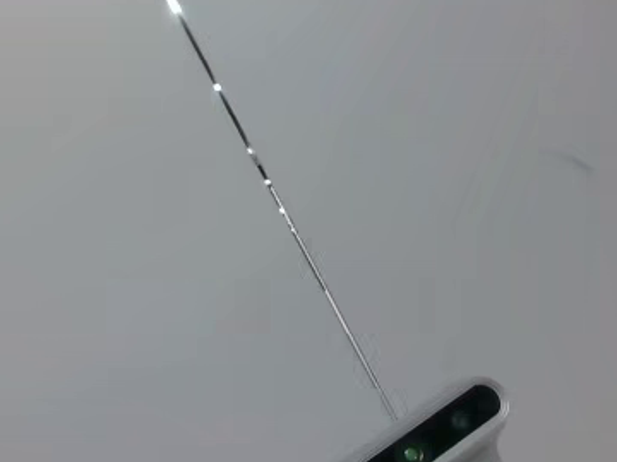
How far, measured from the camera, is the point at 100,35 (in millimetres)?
929

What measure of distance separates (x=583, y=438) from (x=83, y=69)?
0.532 metres

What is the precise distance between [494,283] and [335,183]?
0.519 feet

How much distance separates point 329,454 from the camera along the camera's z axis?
874mm

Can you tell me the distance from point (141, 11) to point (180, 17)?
37mm

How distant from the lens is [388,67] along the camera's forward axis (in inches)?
36.27

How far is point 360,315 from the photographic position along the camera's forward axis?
890 millimetres

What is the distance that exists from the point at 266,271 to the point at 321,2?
248 mm

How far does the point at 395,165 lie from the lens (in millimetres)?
909

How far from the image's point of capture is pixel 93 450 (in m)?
0.875

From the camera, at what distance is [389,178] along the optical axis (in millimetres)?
907

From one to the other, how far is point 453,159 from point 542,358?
0.597 ft

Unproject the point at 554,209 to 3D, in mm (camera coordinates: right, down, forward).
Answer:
(207, -19, 902)

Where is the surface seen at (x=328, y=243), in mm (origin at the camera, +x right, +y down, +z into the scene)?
(17, 11, 899)

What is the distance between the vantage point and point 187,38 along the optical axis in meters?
0.929

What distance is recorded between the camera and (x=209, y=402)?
88.1 cm

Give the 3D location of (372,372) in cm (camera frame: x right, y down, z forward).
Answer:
(5.4, 11.9, 88.3)

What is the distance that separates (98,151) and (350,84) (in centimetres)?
23.2
